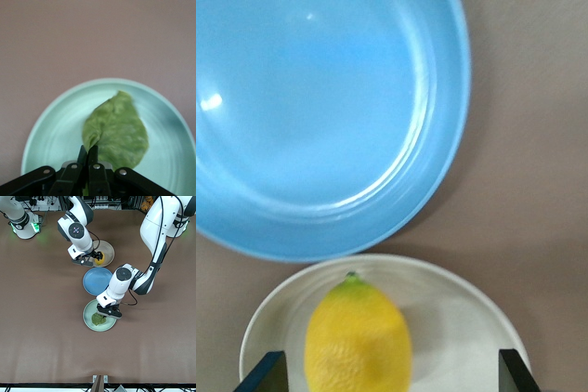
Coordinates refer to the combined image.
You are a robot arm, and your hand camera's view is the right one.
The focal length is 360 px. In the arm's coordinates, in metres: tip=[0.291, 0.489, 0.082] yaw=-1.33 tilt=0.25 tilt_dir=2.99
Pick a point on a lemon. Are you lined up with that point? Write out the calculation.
Lemon: pixel (358, 352)
Going straight down, the gripper lands at: (409, 283)
Offset right in the picture: about -0.025 m
Offset up in the picture: about -0.023 m
Picture right, in the arm's axes = (cos(yaw), sin(yaw)) = (cos(-1.33), sin(-1.33)) = (0.238, -0.971)
Picture up, in the arm's axes = (-sin(yaw), cos(yaw)) = (0.971, 0.238)
Move = offset right * picture right + offset up * picture up = -0.025 * (0.238, -0.971) + (-0.023) * (0.971, 0.238) = (-0.028, 0.019) m
Goal = tip + move = (0.291, 0.489) + (-0.028, 0.019) = (0.263, 0.508) m
Length of the move = sqrt((-0.028)^2 + 0.019^2) = 0.034 m
Lined up (within 0.02 m)? 0.034 >= 0.02, so no
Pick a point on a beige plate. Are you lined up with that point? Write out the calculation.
Beige plate: pixel (467, 315)
Going straight down, the gripper lands at: (409, 283)
Offset right in the picture: about 0.037 m
Offset up in the picture: about -0.021 m
Picture right, in the arm's axes = (cos(yaw), sin(yaw)) = (cos(-1.33), sin(-1.33)) = (0.238, -0.971)
Picture up, in the arm's axes = (-sin(yaw), cos(yaw)) = (0.971, 0.238)
Move = offset right * picture right + offset up * picture up = 0.037 * (0.238, -0.971) + (-0.021) * (0.971, 0.238) = (-0.012, -0.041) m
Goal = tip + move = (0.291, 0.489) + (-0.012, -0.041) = (0.279, 0.448) m
Length of the move = sqrt((-0.012)^2 + (-0.041)^2) = 0.043 m
Lined up (within 0.02 m)? 0.043 >= 0.02, so no
